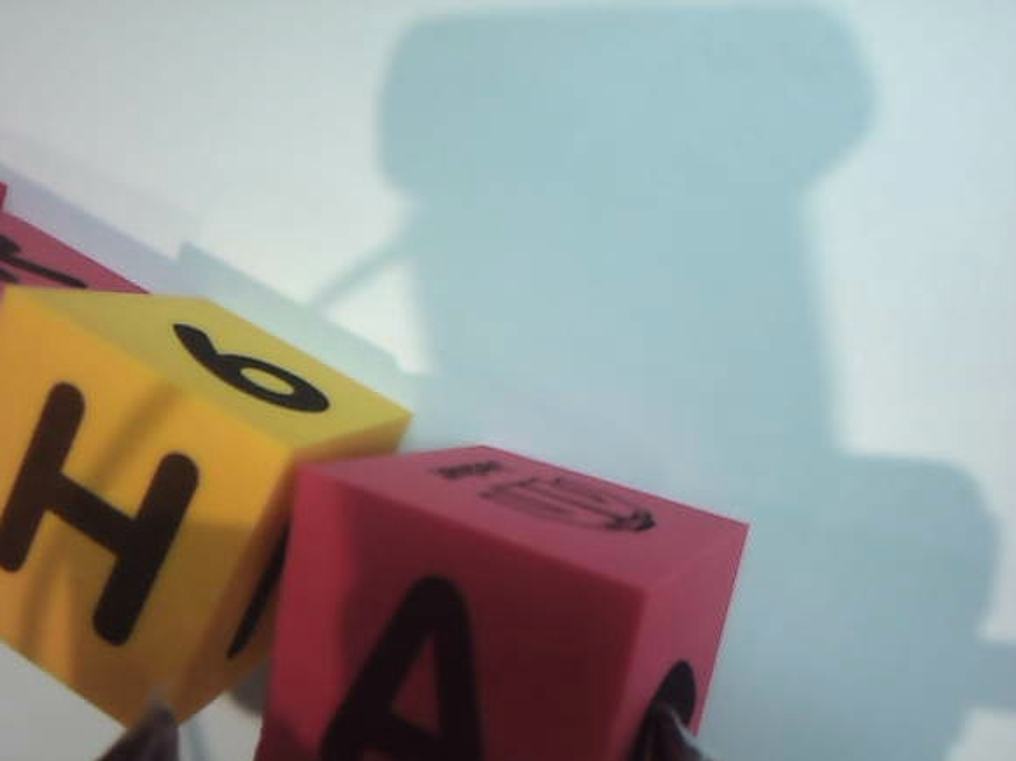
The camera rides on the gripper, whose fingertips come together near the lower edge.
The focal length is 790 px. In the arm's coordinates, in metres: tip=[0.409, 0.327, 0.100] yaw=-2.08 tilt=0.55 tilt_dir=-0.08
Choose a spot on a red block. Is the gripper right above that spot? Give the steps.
Red block: at (476, 665)
Going straight down, the gripper lands at: (416, 720)
Gap right in the image ~ 0.008 m
Gap up in the image ~ 0.009 m
Image right, in the arm's axes = (cos(yaw), sin(yaw)) = (cos(-2.08), sin(-2.08)) = (-0.487, -0.873)
Image up, in the arm's axes = (-sin(yaw), cos(yaw)) = (0.873, -0.487)
Move = gap right * image right + gap up * image up = 0.008 * (-0.487, -0.873) + 0.009 * (0.873, -0.487) = (0.004, -0.011) m
New position = tip + move = (0.409, 0.327) + (0.004, -0.011) = (0.413, 0.316) m
Length of the move = sqrt(0.004**2 + (-0.011)**2) = 0.012 m
Lined up (within 0.02 m)? 0.012 < 0.02, so yes
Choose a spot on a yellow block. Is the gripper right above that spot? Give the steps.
Yellow block: at (111, 527)
Going straight down, the gripper lands at: (416, 720)
Gap right in the image ~ -0.049 m
Gap up in the image ~ 0.020 m
Image right, in the arm's axes = (cos(yaw), sin(yaw)) = (cos(-2.08), sin(-2.08)) = (-0.487, -0.873)
Image up, in the arm's axes = (-sin(yaw), cos(yaw)) = (0.873, -0.487)
Move = gap right * image right + gap up * image up = -0.049 * (-0.487, -0.873) + 0.020 * (0.873, -0.487) = (0.041, 0.033) m
New position = tip + move = (0.409, 0.327) + (0.041, 0.033) = (0.450, 0.360) m
Length of the move = sqrt(0.041**2 + 0.033**2) = 0.053 m
Lined up (within 0.02 m)? 0.053 >= 0.02, so no
